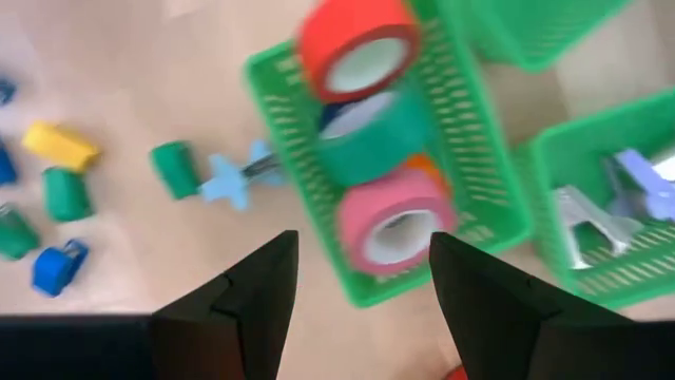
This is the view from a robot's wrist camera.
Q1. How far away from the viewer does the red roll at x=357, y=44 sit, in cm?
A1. The camera is 15.4 centimeters from the red roll at x=357, y=44.

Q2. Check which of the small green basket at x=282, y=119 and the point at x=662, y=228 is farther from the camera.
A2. The point at x=662, y=228 sits farther back.

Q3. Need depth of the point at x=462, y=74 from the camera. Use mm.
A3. Depth: 185 millimeters.

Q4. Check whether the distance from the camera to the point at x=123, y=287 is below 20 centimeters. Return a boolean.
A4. false

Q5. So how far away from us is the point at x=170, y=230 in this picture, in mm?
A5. Maybe 250 millimeters.

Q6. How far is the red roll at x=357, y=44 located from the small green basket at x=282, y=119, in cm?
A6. Roughly 5.8 centimeters.

